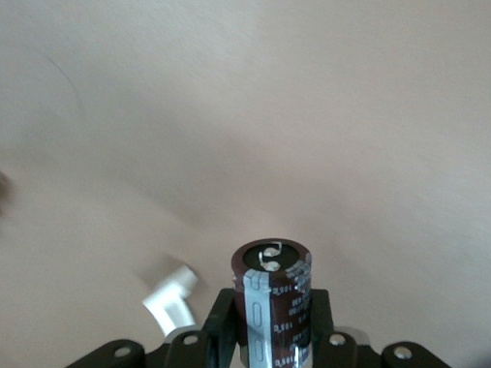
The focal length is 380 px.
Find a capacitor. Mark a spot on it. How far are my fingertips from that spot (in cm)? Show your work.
Where the fingertips would meet: at (272, 324), depth ≈ 16.4 cm
Capacitor: at (272, 265), depth ≈ 13.2 cm
Forward = object depth − fingertip depth = 13.2 − 16.4 = -3.2 cm
Right of the fingertips ≈ 0.2 cm
Down from the fingertips ≈ -3.3 cm
Total distance = √(forward² + right² + down²) = √((-3.2)² + 0.2² + (-3.3)²) = 4.6 cm
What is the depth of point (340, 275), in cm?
24.8
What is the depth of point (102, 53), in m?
0.220
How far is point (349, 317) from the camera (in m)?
0.255
